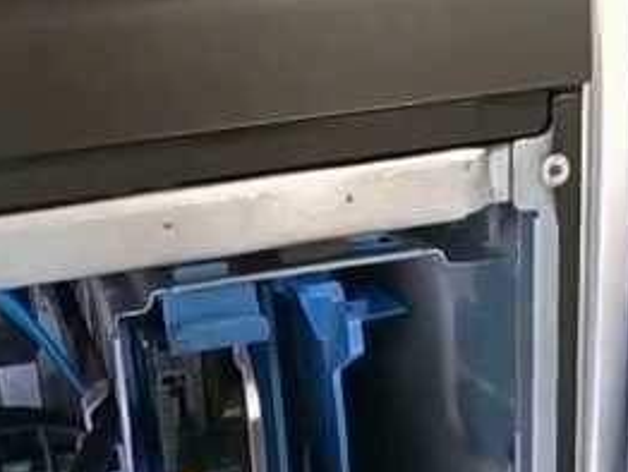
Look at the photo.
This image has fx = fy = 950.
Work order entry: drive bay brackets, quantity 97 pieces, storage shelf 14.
I need to know: is the spot near (255, 470) nearer the camera than the point at (444, 346) is? Yes or no?
yes
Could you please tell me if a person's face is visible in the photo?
No, none is visible.
Find the distance between the point at (77, 389) and the camera. I need it in centimetres.
20.3
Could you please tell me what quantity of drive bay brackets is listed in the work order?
The work order lists 97 pieces.
Which is closer: the point at (272, 228), the point at (375, 324)?
point at (272, 228)
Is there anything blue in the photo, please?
Yes, there is.
Depth reading at the point at (231, 147), in centimetres?
13.9
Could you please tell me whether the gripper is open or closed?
No gripper can be made out in this photo, so I can't tell whether it is open or closed.
